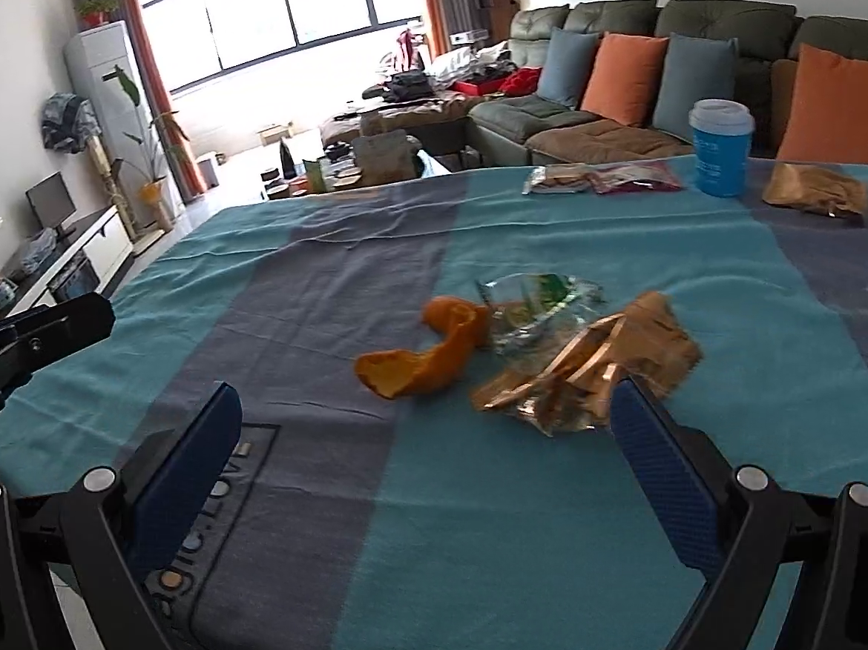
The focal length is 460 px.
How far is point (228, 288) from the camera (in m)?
0.367
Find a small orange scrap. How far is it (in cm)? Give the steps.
Position in the image: (401, 373)
Edge pixels: (376, 393), (485, 307)
Size in pixels = √((485 − 376)² + (393 − 307)²) = 139 px
Physical size ≈ 7.0 cm
Depth = focal length × physical size ÷ size in pixels = 460 × 7.0 ÷ 139 = 23.2 cm
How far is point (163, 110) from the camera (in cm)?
320.0
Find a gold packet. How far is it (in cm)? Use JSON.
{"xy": [809, 189], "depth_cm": 28.5}
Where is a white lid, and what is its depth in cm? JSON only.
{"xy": [731, 118], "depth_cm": 30.1}
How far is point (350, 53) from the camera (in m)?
4.606
